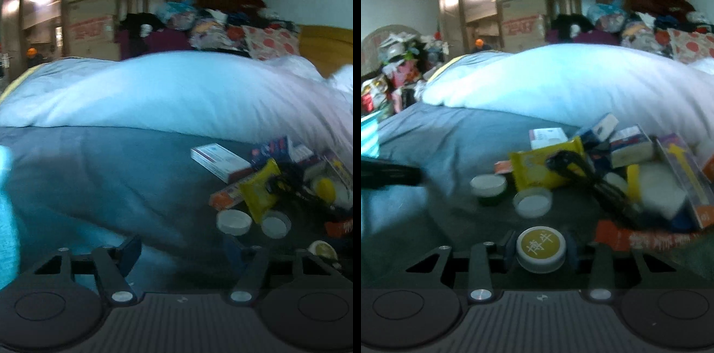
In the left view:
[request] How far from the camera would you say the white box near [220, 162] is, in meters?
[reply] 0.319 meters
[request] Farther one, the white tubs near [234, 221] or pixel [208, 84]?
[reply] pixel [208, 84]
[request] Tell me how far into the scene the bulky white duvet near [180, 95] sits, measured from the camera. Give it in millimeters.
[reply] 411 millimeters
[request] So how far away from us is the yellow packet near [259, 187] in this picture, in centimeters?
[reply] 23.6 centimeters
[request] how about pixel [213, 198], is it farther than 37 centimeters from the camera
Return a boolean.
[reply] false
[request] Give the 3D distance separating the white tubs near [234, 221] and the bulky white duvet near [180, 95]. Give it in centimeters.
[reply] 30.6 centimeters
